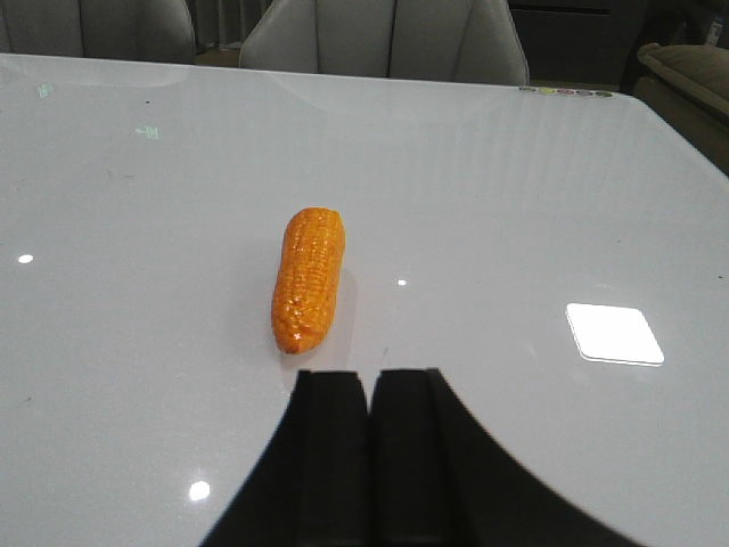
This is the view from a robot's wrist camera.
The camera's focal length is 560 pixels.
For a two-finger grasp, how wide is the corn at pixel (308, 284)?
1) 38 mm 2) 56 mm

1)

